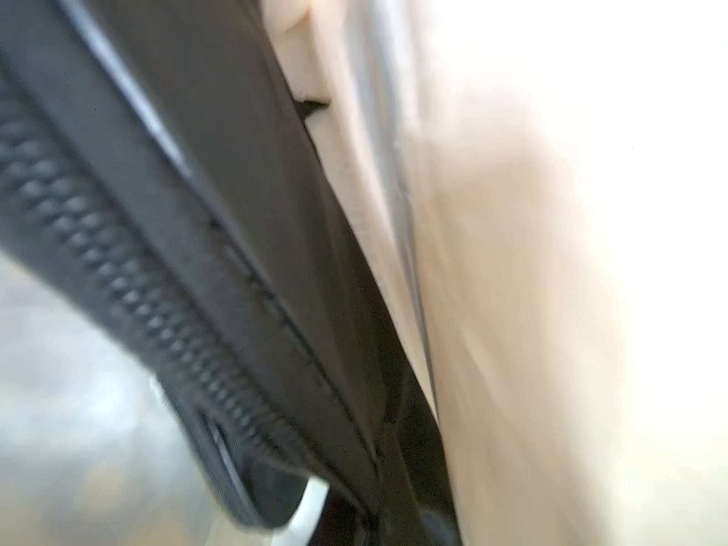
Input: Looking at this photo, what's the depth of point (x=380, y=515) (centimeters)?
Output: 6.4 centimeters.
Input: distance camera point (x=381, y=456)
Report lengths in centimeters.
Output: 7.9 centimeters.
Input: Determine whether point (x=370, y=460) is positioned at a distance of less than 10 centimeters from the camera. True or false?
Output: True.
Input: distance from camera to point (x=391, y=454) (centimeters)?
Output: 7.9 centimeters.
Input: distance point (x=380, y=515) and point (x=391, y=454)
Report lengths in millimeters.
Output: 16 millimeters.
